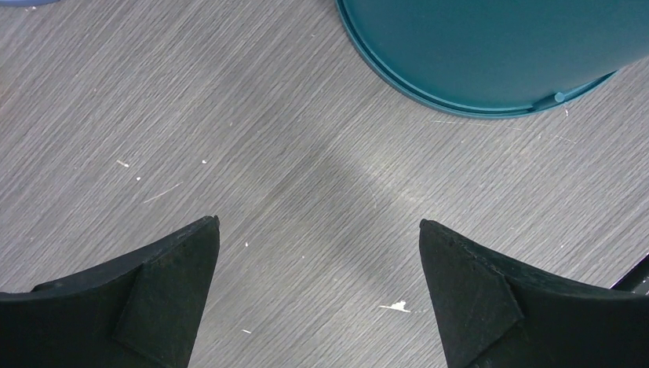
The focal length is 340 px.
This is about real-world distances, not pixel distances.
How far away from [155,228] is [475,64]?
0.253 metres

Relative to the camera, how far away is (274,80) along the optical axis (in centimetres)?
26.0

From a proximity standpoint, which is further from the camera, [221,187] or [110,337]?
[221,187]

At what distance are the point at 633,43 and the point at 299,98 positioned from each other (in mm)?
190

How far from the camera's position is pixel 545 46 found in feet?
0.481

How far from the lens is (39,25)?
0.270 m

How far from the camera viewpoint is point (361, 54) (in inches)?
9.90

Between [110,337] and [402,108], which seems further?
[402,108]

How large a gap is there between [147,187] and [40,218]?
0.313 ft

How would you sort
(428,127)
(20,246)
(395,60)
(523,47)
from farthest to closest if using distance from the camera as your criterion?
(20,246) > (428,127) > (395,60) > (523,47)

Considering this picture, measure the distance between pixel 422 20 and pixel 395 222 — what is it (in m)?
0.143

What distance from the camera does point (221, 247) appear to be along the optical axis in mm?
267

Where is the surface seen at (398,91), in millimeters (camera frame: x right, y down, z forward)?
(55, -69, 253)

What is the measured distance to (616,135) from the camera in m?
0.246

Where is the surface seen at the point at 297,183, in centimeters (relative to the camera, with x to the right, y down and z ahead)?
(-2.0, 0.0, 26.1)

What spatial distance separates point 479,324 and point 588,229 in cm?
22.0

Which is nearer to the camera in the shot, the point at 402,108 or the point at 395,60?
the point at 395,60

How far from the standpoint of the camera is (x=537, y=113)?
24.5 centimetres

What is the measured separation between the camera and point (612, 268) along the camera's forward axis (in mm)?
249

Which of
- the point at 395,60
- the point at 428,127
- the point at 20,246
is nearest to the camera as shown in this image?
the point at 395,60

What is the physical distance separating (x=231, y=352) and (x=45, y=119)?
241 millimetres

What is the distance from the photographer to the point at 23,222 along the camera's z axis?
276 millimetres

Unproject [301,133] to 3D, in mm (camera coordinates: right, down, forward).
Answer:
(-17, -39, 260)
